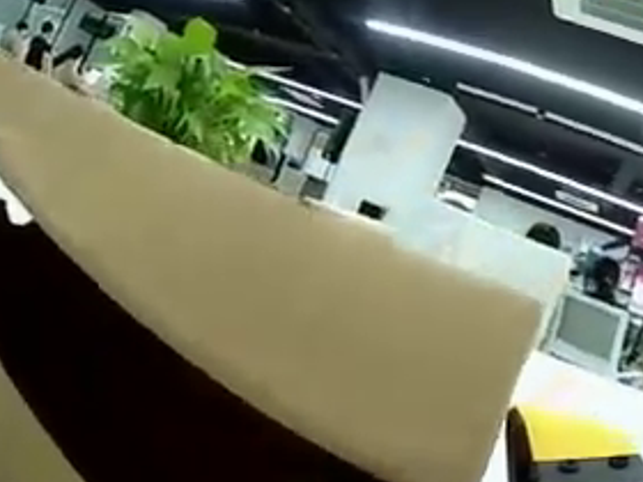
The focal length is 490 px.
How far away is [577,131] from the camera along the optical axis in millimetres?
4081

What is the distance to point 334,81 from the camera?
16.703 ft

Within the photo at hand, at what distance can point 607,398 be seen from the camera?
731mm

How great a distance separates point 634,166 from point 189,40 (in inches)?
180.13

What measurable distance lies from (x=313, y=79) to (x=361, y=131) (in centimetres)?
80.4

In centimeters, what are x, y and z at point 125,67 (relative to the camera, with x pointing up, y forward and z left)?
(28.2, 76.6, 36.3)

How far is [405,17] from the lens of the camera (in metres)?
3.929

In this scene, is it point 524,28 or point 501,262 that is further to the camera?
point 524,28

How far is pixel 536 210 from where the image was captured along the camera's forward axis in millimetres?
4360

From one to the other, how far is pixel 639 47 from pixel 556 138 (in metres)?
1.669

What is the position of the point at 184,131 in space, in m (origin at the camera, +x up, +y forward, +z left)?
(0.165, 0.744, 0.226)

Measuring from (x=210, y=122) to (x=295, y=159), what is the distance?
4732 mm

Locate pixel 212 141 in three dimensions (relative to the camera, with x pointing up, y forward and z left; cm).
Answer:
(15.7, 77.7, 18.6)

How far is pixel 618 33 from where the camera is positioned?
2356 millimetres

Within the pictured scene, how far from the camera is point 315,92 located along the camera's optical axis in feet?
16.963

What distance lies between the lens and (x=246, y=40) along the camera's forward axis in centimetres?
507.3

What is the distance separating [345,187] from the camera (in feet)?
17.181

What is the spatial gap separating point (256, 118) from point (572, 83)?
12.044ft

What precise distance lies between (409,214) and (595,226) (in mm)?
3681
